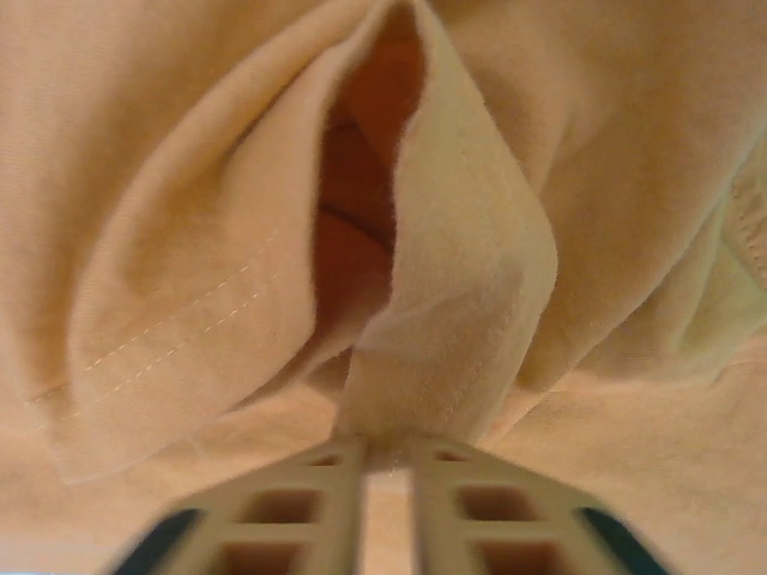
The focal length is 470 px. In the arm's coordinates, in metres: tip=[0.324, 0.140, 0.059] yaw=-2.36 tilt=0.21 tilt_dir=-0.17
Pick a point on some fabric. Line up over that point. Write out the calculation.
Fabric: at (400, 272)
Where the gripper would land: (387, 458)
Offset right in the picture ≈ 0.003 m
Offset up in the picture ≈ 0.038 m
Picture right, in the arm's axes = (cos(yaw), sin(yaw)) = (cos(-2.36), sin(-2.36)) = (-0.710, -0.704)
Picture up, in the arm's axes = (-sin(yaw), cos(yaw)) = (0.704, -0.710)
Move = offset right · picture right + offset up · picture up = 0.003 · (-0.710, -0.704) + 0.038 · (0.704, -0.710) = (0.025, -0.029) m
Target = tip + move = (0.324, 0.140) + (0.025, -0.029) = (0.349, 0.111) m
Distance to move = √(0.025² + (-0.029)²) = 0.038 m
Lined up before moving (within 0.02 m)? 0.038 ≥ 0.02, so no
